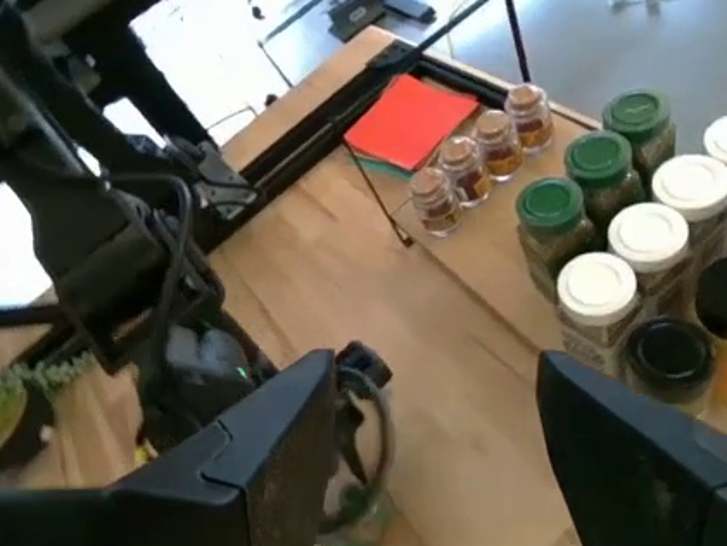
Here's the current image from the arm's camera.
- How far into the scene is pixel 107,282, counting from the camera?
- The depth of pixel 107,282 is 32.6 centimetres.
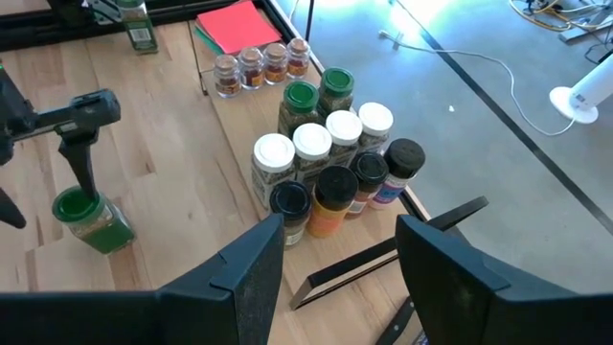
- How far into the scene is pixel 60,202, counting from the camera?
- The depth of pixel 60,202 is 31.9 centimetres.
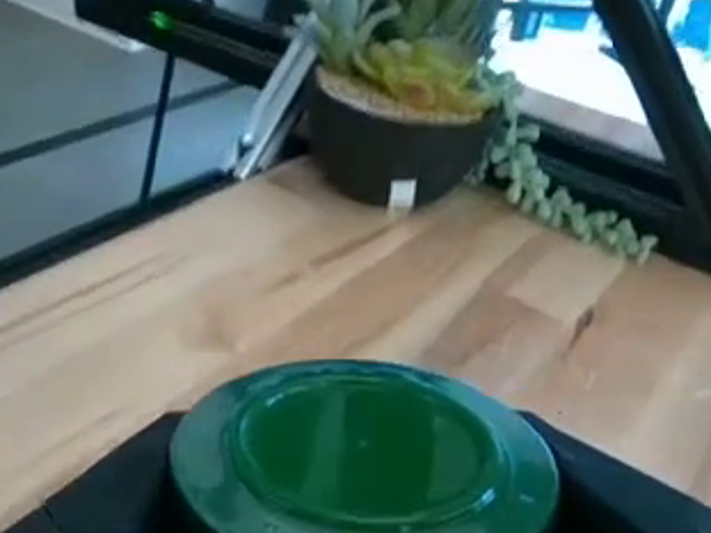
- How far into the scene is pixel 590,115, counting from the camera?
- The depth of pixel 590,115 is 48.5 centimetres.
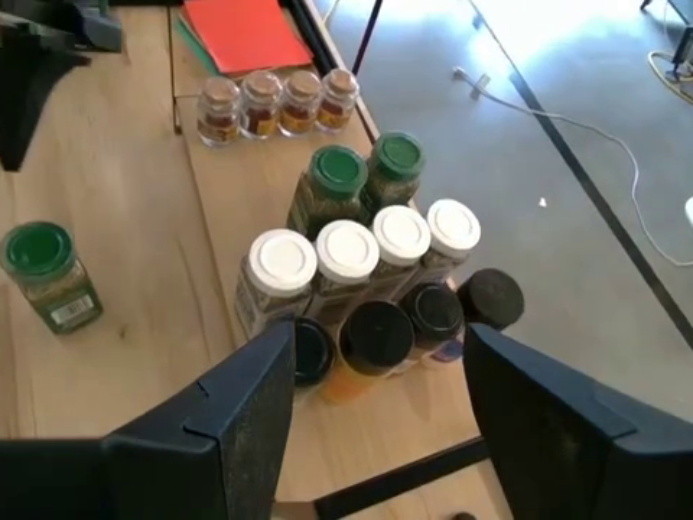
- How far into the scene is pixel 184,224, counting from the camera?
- The depth of pixel 184,224 is 46.4 centimetres.
